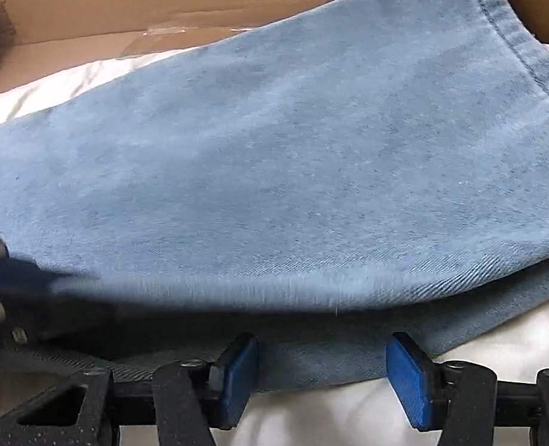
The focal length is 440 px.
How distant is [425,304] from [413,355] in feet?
0.165

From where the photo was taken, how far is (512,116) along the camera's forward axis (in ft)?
0.585

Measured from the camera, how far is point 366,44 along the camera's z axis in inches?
9.58

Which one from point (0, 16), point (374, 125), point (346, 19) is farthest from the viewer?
point (0, 16)

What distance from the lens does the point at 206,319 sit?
0.504ft

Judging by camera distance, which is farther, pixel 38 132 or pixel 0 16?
pixel 0 16

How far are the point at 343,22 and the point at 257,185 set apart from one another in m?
0.123

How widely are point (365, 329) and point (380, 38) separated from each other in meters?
0.174

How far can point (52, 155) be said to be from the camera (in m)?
0.282

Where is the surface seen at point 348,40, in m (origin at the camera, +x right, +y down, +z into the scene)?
(0.042, -0.109, 0.249)

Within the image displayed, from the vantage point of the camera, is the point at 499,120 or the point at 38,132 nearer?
the point at 499,120

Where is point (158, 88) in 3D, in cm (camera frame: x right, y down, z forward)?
(-7.9, -8.9, 28.3)

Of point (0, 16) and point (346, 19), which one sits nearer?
point (346, 19)

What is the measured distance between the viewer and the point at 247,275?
0.185 metres

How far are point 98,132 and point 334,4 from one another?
175 mm

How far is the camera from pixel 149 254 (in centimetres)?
20.8

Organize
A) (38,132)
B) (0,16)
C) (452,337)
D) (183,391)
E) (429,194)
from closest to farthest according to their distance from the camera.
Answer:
(183,391) → (452,337) → (429,194) → (38,132) → (0,16)

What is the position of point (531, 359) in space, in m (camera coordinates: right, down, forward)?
(0.089, 0.048, 0.133)

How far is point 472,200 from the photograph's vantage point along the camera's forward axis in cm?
16.6

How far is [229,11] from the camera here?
0.360m

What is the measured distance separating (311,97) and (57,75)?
0.933 ft

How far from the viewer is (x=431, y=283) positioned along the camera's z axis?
146mm

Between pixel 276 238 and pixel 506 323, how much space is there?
0.328 ft
